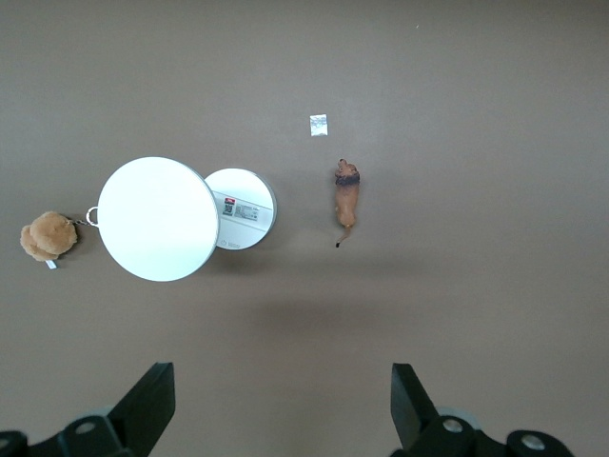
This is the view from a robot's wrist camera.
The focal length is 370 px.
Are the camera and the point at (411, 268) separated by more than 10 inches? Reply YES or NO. YES
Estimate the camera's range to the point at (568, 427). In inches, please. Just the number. 23.1
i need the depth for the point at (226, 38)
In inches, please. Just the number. 20.8
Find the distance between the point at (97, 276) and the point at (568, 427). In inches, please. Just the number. 31.2
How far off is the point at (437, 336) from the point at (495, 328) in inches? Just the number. 3.6
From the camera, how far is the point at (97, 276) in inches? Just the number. 23.1
